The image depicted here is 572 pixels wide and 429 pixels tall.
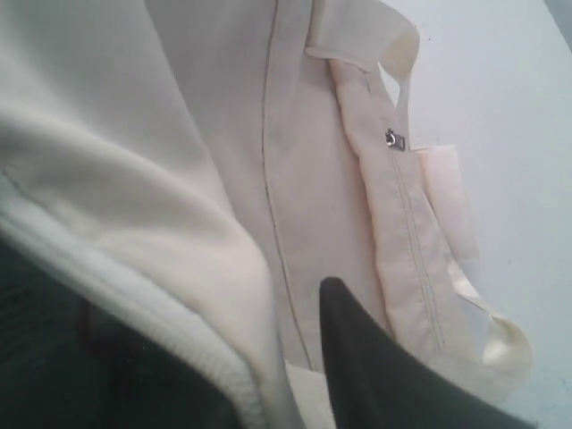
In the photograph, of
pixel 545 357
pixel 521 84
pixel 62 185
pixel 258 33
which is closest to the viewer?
pixel 62 185

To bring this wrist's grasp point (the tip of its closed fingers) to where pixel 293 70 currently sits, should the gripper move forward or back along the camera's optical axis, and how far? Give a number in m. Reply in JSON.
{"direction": "forward", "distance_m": 0.107}

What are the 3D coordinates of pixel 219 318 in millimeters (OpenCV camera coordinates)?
(-13, 25, 91)

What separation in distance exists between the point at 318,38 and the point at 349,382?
0.650ft

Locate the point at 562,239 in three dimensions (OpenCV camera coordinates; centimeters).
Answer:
(30.5, 4.9, 48.9)

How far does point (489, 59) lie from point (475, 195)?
0.203m

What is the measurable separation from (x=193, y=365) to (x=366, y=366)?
0.098 feet

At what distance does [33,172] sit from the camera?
0.092m

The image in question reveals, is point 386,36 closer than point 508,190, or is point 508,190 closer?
point 386,36

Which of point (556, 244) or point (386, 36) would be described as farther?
point (556, 244)

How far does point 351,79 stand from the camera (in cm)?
25.7

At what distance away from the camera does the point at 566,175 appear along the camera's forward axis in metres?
0.532

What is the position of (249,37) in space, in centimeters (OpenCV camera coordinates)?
(-1.7, -7.5, 21.0)

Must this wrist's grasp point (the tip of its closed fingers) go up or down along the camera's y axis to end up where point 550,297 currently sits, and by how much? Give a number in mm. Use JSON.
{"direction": "down", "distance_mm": 69}

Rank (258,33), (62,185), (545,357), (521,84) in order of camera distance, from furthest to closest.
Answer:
(521,84)
(545,357)
(258,33)
(62,185)

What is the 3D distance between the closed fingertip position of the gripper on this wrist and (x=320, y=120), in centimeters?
14.7

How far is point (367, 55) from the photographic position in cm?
26.7

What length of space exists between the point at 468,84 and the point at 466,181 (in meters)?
0.133

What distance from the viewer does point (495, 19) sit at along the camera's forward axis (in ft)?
1.953

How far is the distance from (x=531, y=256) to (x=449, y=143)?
5.67 inches

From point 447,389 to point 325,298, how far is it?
0.039 m

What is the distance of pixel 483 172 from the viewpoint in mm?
479

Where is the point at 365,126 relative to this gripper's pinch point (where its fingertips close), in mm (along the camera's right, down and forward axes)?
(46, -74, 138)

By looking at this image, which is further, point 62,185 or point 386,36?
point 386,36

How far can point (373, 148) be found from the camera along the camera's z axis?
0.841 feet

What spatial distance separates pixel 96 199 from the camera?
97 millimetres

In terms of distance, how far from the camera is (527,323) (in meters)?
0.427
